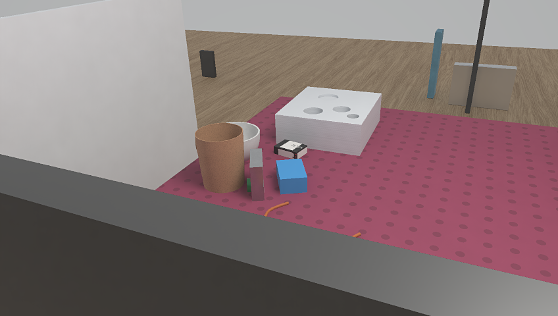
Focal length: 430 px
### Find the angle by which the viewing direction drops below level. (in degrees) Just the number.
27

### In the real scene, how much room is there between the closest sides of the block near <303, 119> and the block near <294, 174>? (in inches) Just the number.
4

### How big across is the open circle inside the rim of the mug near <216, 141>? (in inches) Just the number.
3

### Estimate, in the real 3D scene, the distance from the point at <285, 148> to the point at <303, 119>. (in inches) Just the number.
3

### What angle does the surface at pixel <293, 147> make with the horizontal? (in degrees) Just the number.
2

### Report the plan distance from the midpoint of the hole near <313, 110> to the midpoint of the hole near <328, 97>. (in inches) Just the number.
4

